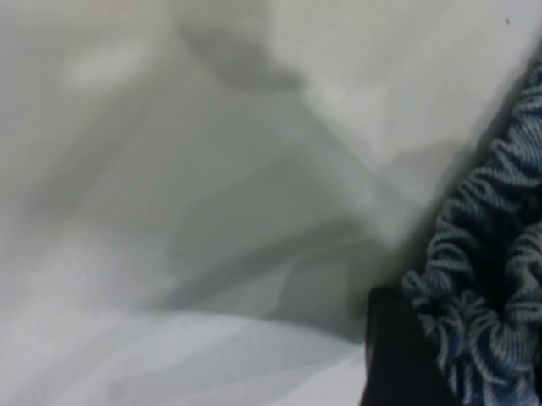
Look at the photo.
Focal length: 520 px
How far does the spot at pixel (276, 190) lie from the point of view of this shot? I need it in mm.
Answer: 103 mm
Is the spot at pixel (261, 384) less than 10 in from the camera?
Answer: yes
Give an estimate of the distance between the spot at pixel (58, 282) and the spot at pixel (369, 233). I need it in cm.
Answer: 6.8 cm
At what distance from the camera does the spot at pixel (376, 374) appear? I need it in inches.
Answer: 3.5 in
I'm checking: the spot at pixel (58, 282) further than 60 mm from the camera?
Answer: yes
